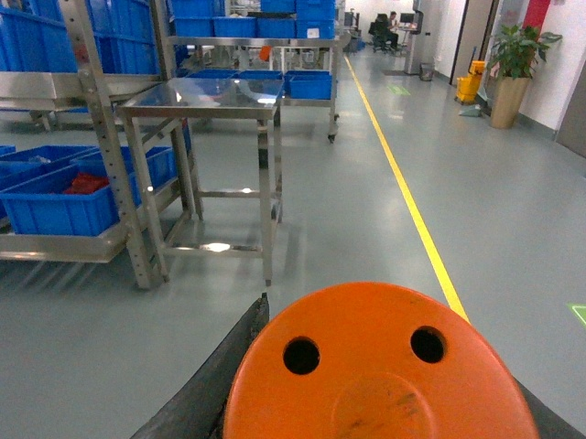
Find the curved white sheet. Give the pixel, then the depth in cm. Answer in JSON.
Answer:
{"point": null, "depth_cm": null}
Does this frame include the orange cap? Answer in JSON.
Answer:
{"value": true}
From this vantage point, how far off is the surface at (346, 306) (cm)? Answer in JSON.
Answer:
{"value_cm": 7.2}
